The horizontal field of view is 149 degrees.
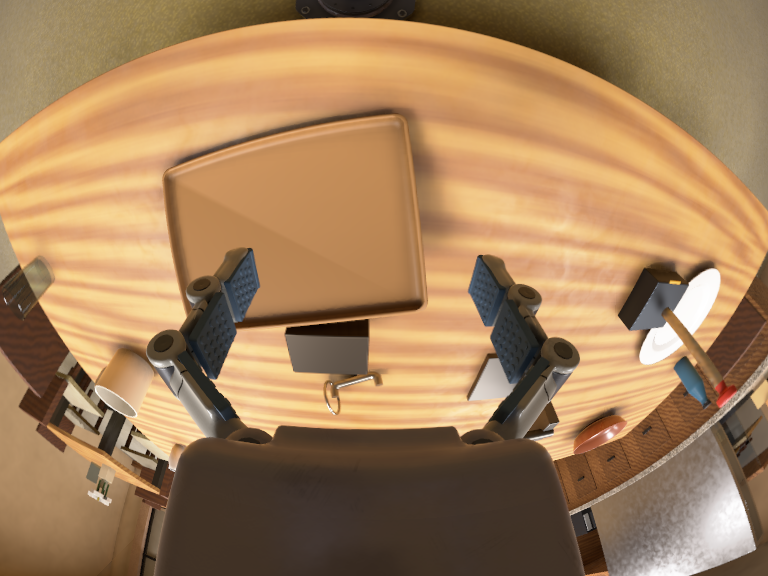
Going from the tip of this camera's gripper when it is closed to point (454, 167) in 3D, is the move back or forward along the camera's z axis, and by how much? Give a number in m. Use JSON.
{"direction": "forward", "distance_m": 0.114}

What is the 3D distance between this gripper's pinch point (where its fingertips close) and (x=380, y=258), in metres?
0.11

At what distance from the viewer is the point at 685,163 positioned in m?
0.23

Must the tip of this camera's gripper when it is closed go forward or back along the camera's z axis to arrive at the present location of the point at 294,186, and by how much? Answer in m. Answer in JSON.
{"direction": "forward", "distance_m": 0.095}

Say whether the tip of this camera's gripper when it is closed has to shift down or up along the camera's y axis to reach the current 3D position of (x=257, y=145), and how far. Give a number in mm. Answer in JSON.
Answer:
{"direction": "up", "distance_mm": 116}

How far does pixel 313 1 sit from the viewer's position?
1.826 feet

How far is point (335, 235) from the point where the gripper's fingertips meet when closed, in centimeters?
11.5

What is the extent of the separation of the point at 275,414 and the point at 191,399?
1.667 feet

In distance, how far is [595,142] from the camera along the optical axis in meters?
0.23

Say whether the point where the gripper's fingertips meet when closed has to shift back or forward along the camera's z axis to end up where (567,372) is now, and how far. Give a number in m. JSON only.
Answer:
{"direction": "back", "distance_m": 0.058}

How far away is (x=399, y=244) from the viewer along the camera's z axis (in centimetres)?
24.7

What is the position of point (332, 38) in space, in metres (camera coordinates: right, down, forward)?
(-0.042, -0.204, 0.178)

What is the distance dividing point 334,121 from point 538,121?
18.9 cm

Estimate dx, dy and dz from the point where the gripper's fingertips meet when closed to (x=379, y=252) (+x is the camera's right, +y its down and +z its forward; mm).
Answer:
(5, -21, 109)

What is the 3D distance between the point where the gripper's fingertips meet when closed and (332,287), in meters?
0.12

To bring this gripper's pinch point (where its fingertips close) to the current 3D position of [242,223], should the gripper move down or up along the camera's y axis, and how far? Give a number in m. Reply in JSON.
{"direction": "up", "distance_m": 0.049}

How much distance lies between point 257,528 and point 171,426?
32.82 inches

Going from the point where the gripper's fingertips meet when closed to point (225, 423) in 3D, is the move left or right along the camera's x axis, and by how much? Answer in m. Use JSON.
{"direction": "left", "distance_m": 0.033}

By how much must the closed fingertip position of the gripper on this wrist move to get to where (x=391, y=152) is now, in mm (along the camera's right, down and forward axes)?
(15, -103, 88)

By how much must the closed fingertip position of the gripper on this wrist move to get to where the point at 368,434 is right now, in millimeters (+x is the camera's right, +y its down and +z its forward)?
(6, 38, -86)
